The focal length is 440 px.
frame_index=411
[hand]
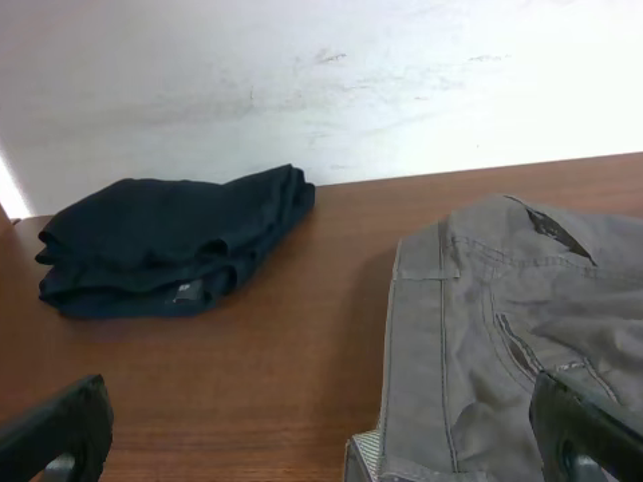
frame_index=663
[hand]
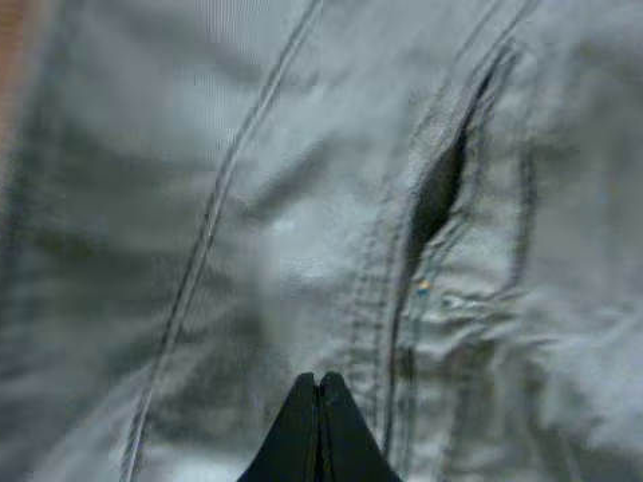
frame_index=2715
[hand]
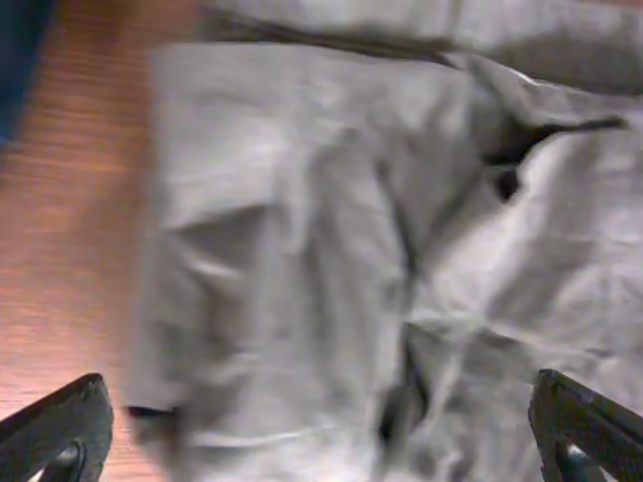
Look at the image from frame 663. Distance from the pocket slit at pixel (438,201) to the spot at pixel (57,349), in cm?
13.6 cm
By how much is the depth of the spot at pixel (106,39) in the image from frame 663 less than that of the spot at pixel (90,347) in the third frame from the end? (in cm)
28.3 cm
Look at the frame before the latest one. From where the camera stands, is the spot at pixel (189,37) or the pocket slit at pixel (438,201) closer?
the spot at pixel (189,37)
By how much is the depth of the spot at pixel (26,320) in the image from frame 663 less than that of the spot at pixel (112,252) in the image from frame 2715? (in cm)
8.0 cm
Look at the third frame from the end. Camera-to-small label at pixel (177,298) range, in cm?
41.5 cm
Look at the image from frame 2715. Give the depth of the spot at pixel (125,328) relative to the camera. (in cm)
21.7 cm
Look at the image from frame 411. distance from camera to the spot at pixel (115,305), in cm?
42.5 cm
